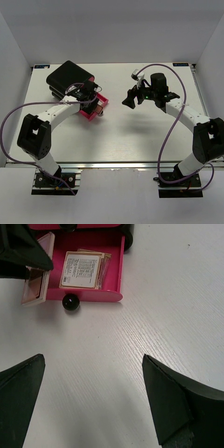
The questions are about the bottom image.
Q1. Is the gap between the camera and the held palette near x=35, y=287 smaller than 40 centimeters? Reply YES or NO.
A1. YES

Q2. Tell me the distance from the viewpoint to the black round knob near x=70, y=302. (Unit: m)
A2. I'd estimate 0.310 meters.

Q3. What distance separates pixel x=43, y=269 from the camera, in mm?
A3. Looks like 238 millimeters.

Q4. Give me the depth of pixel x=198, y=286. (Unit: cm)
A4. About 32.8 centimeters from the camera.

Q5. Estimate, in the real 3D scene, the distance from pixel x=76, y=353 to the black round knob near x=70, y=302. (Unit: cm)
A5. Estimated: 8.9 centimeters.

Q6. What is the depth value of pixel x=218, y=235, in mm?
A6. 349 millimeters from the camera.

